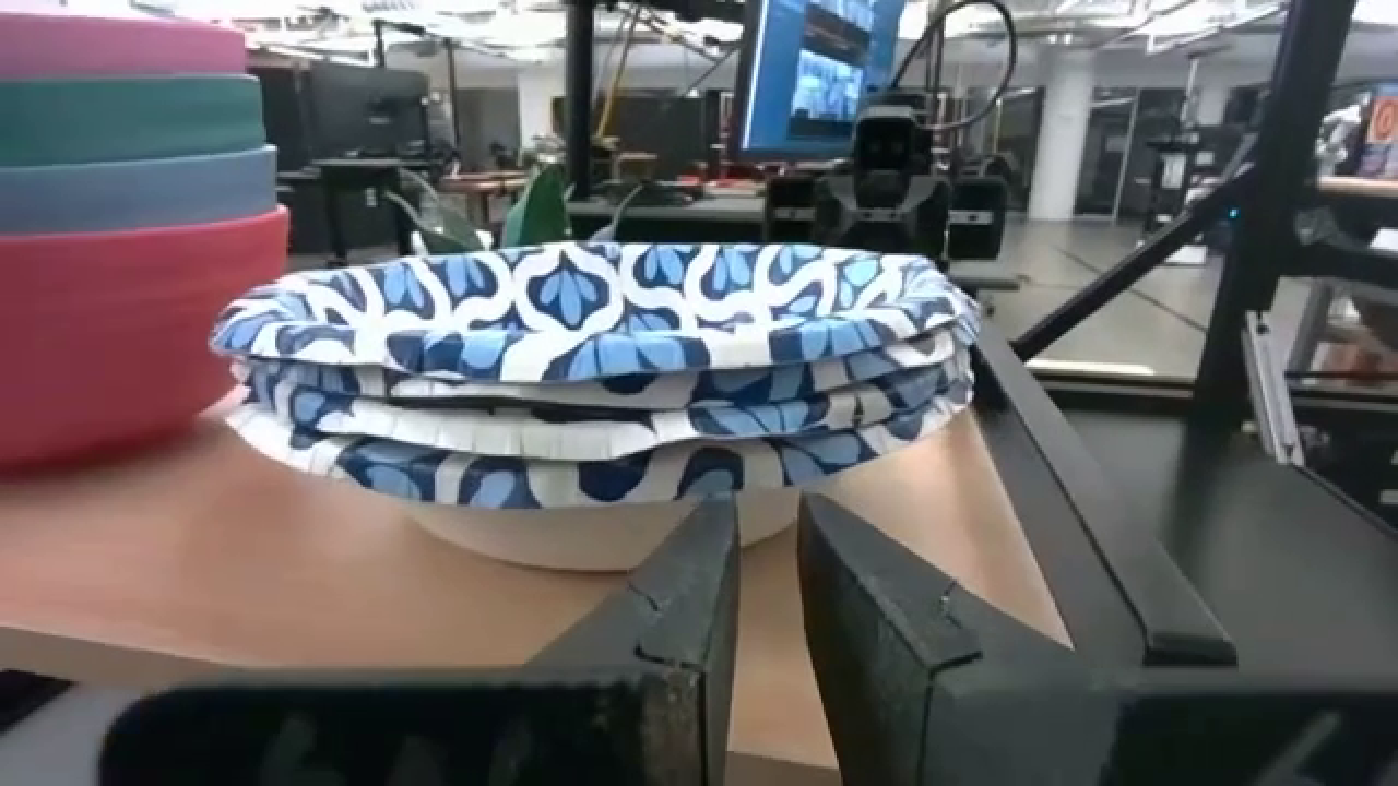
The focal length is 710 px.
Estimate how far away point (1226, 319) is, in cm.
66.5
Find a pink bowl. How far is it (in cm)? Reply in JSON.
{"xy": [114, 295], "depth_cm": 18.3}
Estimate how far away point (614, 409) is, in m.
0.12
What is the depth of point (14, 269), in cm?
17.0
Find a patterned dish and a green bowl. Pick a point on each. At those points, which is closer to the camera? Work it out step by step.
Patterned dish: pixel (564, 313), depth ~ 26.5 cm
Green bowl: pixel (79, 121), depth ~ 16.5 cm
Compare the depths: 16.5 < 26.5
Closer: green bowl
